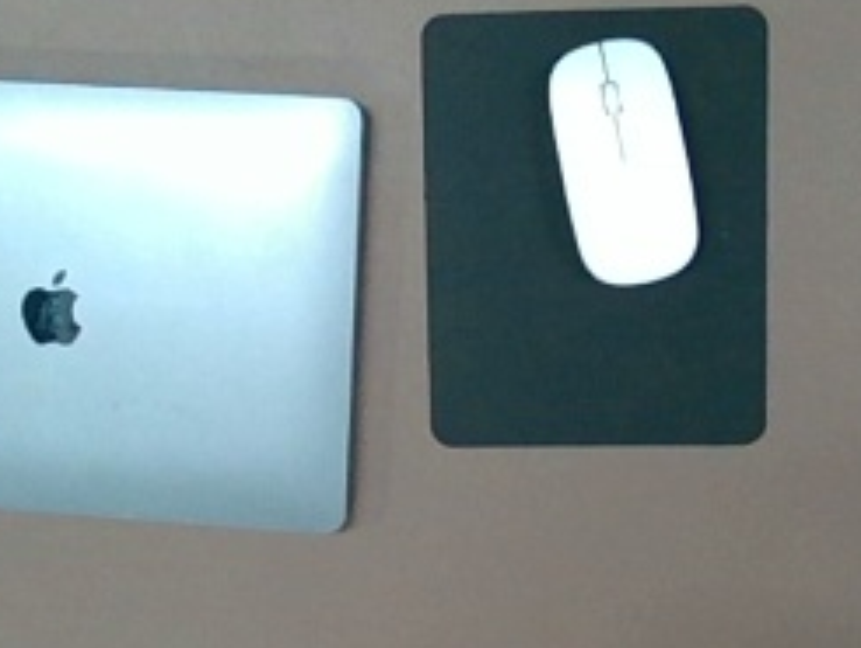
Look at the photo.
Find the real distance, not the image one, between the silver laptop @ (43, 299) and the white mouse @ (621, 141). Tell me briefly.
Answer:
As the crow flies, the silver laptop @ (43, 299) to the white mouse @ (621, 141) is 29.4 cm.
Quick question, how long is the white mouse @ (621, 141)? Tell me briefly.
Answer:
In the real world, the longest dimension of the white mouse @ (621, 141) is about 11.2 cm.
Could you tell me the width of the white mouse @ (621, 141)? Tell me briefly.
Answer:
The span of the white mouse @ (621, 141) from edge to edge is 5.8 cm.
